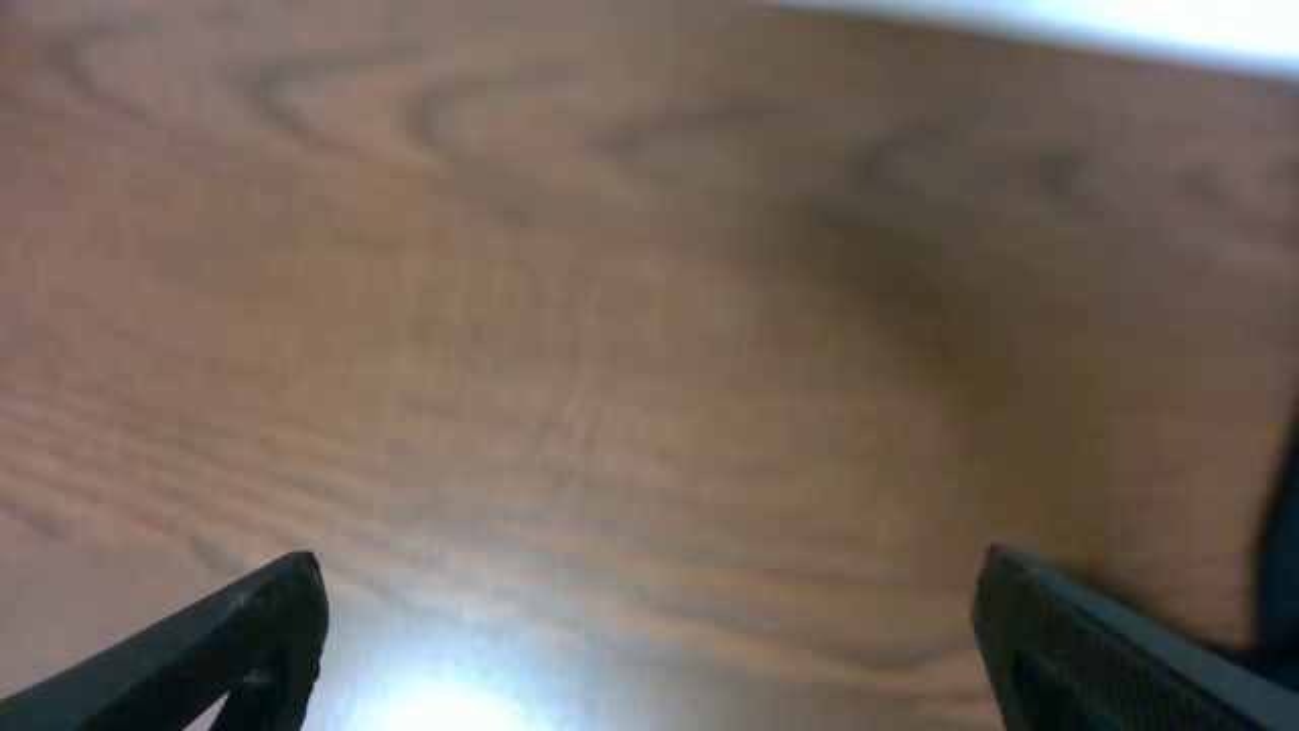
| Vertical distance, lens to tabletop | 32.2 cm |
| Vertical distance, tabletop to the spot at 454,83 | 0.0 cm |
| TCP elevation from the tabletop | 22.3 cm |
